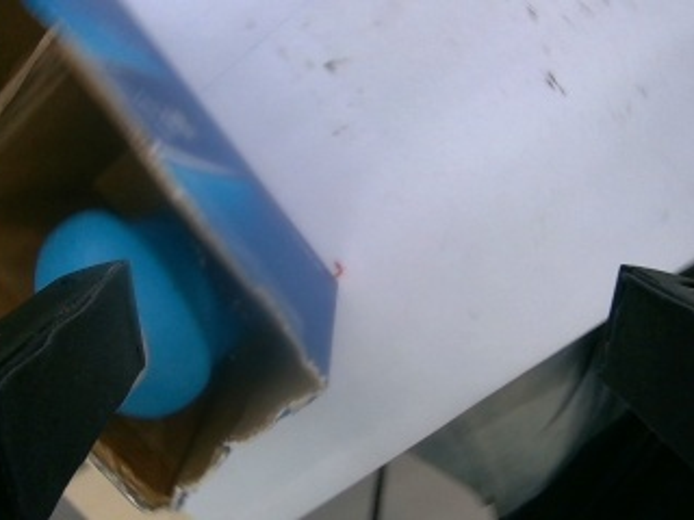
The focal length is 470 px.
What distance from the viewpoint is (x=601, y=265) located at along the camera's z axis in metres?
0.337

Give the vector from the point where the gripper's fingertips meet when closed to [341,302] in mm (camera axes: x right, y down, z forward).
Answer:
(-8, 23, 223)

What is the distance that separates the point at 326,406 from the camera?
353 millimetres

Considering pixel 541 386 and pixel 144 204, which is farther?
pixel 541 386

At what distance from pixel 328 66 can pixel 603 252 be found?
0.748 feet

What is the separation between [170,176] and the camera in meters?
0.157

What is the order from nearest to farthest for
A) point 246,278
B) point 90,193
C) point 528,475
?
point 246,278, point 90,193, point 528,475

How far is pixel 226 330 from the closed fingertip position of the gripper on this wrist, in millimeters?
101

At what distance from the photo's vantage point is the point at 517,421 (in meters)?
0.470

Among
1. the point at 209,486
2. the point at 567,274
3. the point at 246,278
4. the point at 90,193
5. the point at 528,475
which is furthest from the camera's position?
the point at 528,475

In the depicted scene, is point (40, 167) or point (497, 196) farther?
point (497, 196)

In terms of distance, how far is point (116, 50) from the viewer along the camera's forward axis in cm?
19.3

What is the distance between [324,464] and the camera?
36.2cm

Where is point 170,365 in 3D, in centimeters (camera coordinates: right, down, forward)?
(-6.4, 3.8, 16.8)

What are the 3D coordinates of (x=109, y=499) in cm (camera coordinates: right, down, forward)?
(-20.4, 20.6, 39.2)

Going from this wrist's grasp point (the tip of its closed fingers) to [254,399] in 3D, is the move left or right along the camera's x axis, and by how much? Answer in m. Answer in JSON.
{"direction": "left", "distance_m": 0.043}

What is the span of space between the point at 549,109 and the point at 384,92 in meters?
0.109

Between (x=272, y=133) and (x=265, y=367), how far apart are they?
6.70 inches

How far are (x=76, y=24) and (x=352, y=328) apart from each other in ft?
0.798

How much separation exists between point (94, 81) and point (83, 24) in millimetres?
44

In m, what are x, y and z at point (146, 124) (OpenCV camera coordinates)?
(-0.072, -0.049, 0.165)

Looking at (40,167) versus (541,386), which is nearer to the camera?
(40,167)

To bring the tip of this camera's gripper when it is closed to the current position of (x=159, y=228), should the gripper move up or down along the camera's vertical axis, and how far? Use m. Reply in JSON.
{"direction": "up", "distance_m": 0.020}

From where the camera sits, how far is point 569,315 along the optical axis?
34.3 centimetres

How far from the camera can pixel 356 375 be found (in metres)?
0.348

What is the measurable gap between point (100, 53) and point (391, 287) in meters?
0.229

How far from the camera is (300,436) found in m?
0.357
